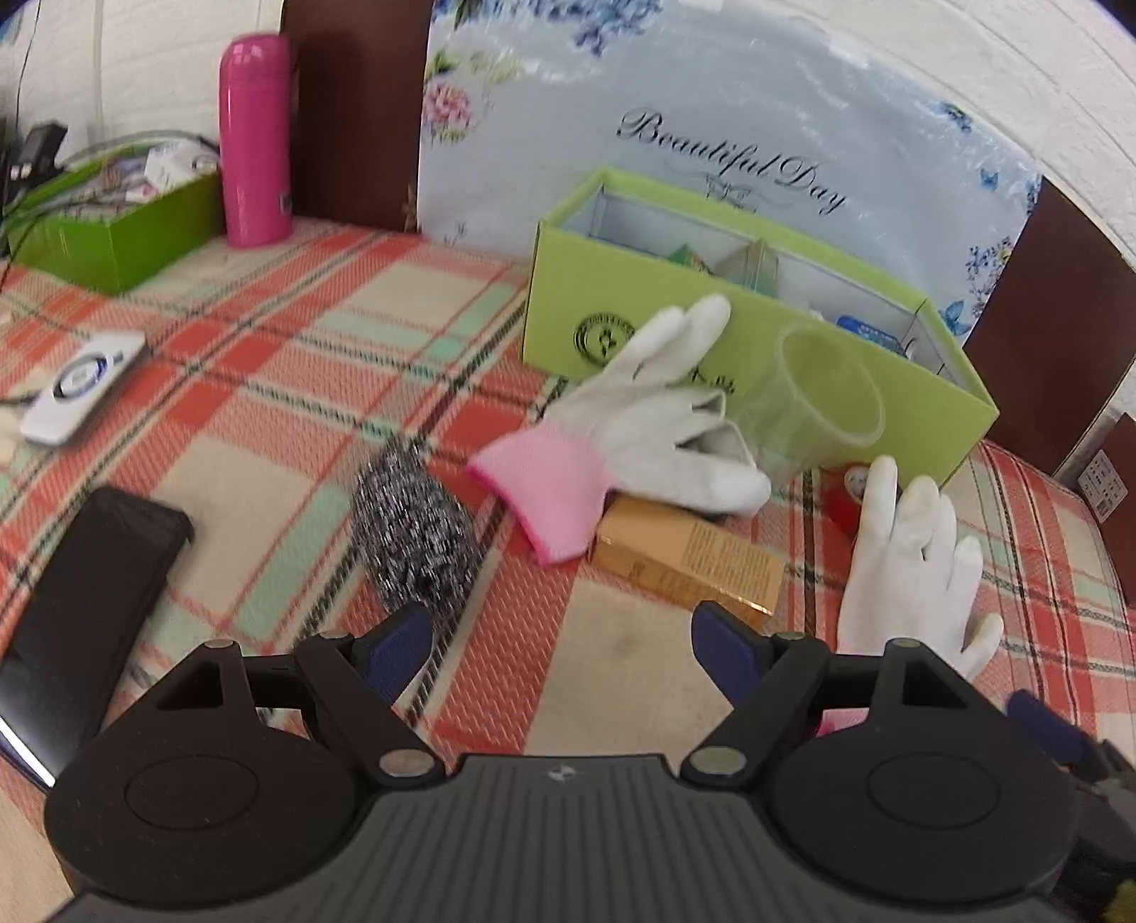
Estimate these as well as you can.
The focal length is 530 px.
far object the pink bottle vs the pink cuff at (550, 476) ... pink bottle
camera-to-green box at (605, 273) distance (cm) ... 24.4
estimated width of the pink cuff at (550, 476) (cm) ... 4.5
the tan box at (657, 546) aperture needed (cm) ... 3.6
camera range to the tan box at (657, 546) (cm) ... 21.1
